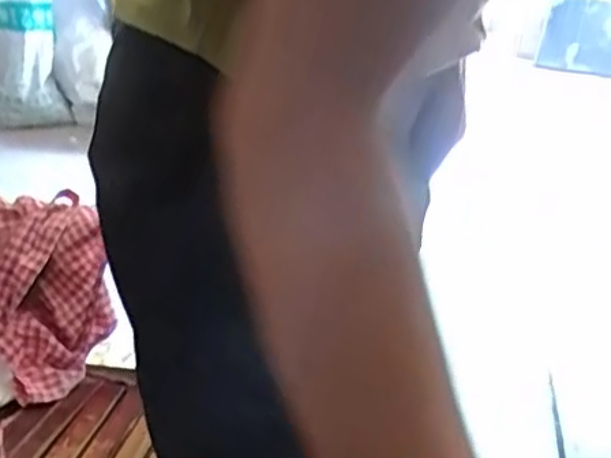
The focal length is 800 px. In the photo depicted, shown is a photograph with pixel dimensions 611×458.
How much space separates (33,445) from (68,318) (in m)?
0.210

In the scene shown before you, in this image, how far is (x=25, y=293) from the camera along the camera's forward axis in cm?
121.2

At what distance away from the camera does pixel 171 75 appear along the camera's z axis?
51.0 centimetres

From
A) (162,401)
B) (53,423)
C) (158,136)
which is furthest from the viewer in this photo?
(53,423)

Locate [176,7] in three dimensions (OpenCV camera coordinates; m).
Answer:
(-0.084, -0.145, 0.524)

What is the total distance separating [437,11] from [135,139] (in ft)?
0.724

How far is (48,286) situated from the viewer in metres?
1.216

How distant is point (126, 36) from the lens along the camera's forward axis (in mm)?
567

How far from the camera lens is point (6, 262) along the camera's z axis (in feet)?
3.994

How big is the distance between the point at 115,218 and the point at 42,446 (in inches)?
23.68

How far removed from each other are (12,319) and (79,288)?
106 millimetres

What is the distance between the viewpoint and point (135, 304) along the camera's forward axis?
587mm

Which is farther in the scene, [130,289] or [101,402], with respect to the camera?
[101,402]

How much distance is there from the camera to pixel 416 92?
57.3 centimetres

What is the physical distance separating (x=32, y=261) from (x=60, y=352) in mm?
145

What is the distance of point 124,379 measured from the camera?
1.252 meters

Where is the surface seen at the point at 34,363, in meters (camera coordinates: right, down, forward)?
(-0.404, 0.200, 1.198)

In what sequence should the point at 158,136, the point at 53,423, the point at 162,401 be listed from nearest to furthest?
the point at 158,136 < the point at 162,401 < the point at 53,423

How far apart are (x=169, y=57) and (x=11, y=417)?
0.781 metres

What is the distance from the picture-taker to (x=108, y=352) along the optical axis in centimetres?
162.4

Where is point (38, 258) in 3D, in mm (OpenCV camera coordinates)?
(-404, 44, 1218)

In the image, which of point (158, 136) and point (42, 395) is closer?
point (158, 136)
